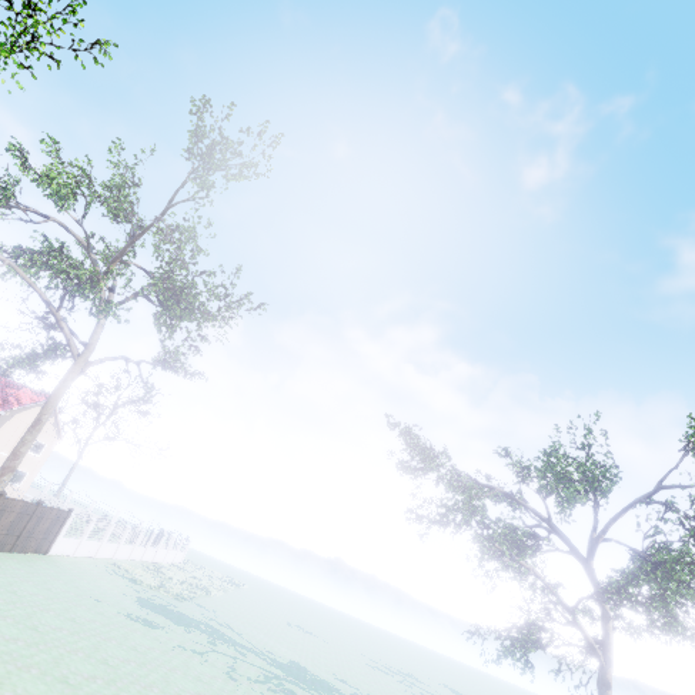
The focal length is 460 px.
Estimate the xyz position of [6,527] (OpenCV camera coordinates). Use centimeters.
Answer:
(-1643, 854, 2161)

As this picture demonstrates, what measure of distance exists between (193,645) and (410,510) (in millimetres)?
11901

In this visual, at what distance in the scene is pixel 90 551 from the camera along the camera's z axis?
30556mm

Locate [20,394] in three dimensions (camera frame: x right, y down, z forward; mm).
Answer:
(-31300, 4337, 42373)

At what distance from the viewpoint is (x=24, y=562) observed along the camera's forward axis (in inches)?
857

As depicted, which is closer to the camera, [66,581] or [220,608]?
[66,581]

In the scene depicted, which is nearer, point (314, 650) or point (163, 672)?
point (163, 672)

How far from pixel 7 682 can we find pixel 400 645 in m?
64.1

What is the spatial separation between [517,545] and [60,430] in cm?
4657

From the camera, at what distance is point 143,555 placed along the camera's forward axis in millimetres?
39894

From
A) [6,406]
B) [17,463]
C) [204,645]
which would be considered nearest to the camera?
[204,645]

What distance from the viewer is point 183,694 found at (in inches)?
561

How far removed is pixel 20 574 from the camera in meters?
19.5

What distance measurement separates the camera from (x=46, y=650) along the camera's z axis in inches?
517

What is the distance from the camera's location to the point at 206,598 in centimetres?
3550

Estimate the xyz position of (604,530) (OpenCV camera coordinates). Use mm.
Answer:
(9638, 6815, 18157)

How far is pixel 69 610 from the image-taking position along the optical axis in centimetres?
1756

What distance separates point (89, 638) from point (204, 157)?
1215 inches

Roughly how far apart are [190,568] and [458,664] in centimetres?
4833

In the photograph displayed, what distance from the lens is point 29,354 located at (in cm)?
3985

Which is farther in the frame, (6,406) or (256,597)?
(256,597)

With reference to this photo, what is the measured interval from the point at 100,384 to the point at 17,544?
25.4m

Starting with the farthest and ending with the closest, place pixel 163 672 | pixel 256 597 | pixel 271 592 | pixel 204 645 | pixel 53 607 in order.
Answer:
1. pixel 271 592
2. pixel 256 597
3. pixel 204 645
4. pixel 53 607
5. pixel 163 672
